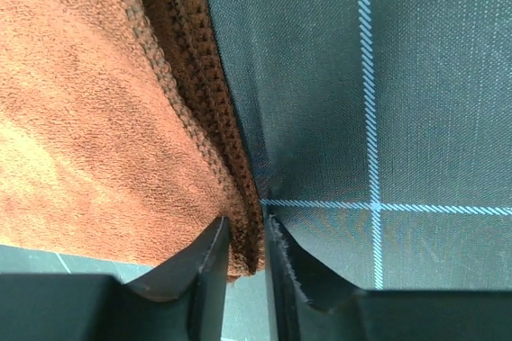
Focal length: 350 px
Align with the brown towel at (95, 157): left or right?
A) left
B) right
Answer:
A
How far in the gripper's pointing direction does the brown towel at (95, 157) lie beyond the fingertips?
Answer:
0.019 m
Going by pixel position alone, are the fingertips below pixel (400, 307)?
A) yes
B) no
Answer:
B
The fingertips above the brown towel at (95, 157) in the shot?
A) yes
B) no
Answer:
B
